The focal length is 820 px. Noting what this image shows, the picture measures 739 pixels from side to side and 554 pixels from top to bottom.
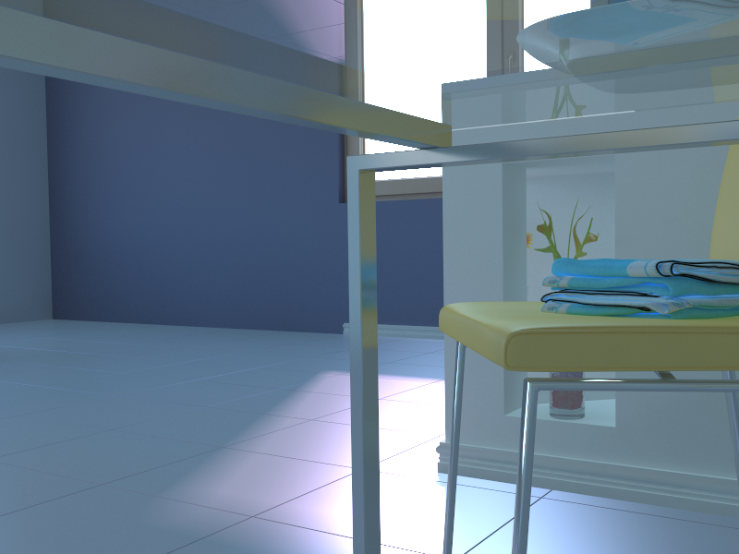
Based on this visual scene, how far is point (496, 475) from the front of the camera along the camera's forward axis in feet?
5.27

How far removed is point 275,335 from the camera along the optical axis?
445 centimetres

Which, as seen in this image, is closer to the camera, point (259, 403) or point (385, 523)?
point (385, 523)

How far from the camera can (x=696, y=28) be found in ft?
1.52

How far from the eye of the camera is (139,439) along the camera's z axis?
201 cm

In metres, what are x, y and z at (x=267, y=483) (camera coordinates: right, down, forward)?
(-0.20, 0.41, 1.61)

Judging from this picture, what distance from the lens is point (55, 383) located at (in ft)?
9.48

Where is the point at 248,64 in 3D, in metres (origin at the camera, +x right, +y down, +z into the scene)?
(-0.08, -0.14, 0.53)

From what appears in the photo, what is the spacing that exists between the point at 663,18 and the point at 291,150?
4250mm

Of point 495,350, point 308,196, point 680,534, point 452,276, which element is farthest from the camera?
point 308,196

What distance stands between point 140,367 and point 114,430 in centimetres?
121

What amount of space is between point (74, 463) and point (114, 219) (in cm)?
386

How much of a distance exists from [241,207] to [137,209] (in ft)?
2.92

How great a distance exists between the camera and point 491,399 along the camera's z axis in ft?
5.32

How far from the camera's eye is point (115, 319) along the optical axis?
5.44 m

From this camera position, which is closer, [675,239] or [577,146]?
[577,146]

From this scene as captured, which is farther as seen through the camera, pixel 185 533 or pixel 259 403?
pixel 259 403

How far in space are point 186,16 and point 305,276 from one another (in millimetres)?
4181

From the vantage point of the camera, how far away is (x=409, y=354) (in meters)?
3.58

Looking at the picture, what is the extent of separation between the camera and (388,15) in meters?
0.42

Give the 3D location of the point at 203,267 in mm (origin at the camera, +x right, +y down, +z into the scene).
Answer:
(-1015, -59, 4996)

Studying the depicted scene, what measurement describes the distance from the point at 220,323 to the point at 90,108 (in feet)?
5.92

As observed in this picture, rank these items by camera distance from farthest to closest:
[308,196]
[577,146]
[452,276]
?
[308,196] → [452,276] → [577,146]
